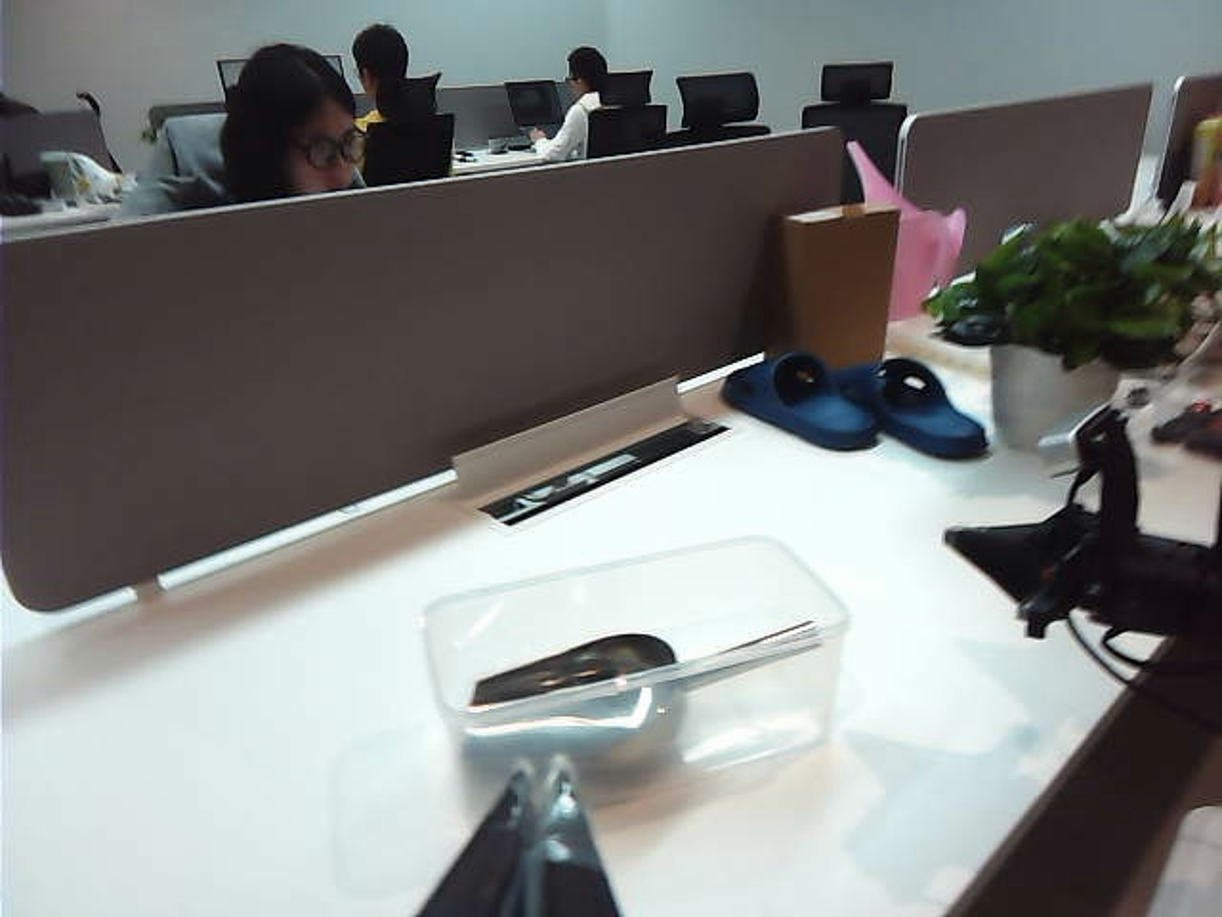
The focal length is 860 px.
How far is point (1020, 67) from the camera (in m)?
3.415
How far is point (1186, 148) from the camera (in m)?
2.388
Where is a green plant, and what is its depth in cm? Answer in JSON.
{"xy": [1083, 291], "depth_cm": 91.1}
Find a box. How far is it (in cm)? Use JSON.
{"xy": [718, 707], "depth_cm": 60.6}
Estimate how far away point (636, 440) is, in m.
1.124
